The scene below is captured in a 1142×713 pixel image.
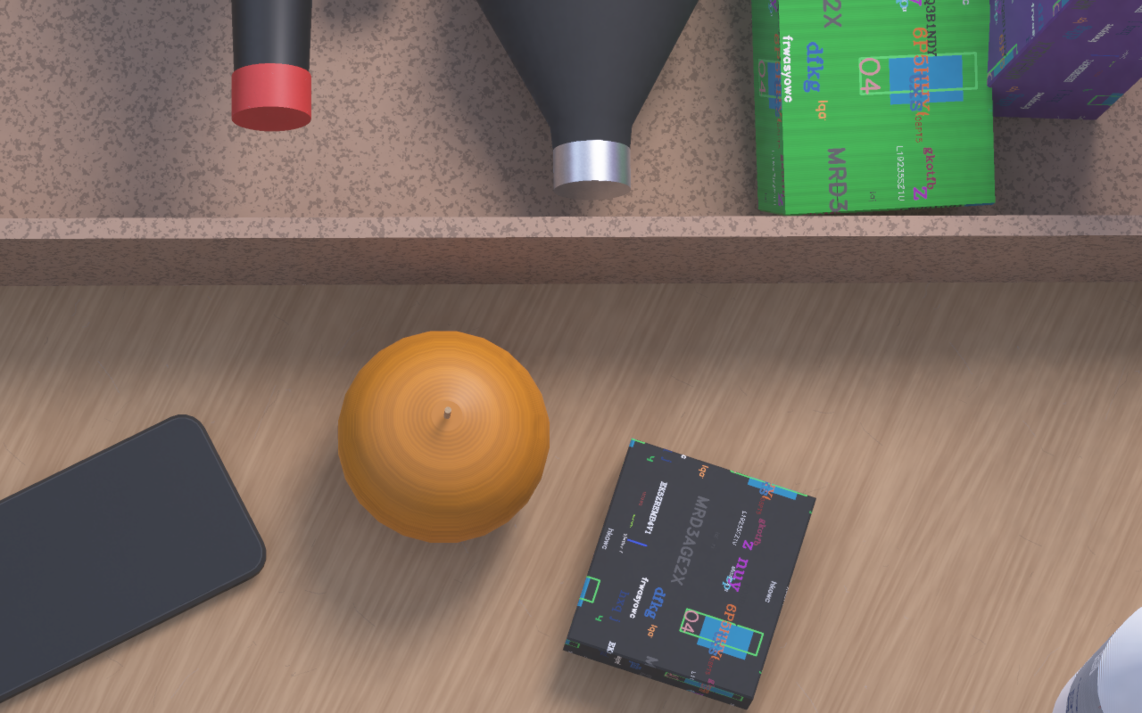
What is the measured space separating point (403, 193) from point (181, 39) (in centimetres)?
10.8

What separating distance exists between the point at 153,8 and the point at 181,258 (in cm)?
12.0

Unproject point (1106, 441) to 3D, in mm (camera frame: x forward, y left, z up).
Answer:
(2013, -211, -34)

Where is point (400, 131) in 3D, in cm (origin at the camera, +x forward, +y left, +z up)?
(202.2, 6.8, 8.9)

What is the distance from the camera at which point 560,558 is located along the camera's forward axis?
1990 millimetres

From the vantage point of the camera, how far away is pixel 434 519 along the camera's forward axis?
1933 millimetres

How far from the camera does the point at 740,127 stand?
2030 millimetres

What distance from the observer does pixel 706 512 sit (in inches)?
77.55

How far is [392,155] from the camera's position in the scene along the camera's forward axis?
201.9cm

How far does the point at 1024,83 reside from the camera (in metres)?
1.985

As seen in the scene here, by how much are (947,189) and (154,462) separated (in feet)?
1.071

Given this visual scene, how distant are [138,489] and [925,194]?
1.072ft

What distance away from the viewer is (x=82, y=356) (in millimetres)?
1997

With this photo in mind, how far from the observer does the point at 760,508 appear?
1.971 metres

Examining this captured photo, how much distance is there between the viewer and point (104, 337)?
1.999 m

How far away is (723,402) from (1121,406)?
6.23 inches

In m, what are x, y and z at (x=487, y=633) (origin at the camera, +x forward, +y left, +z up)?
(1.982, 0.032, -0.108)

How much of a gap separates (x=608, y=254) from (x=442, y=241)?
0.069 metres
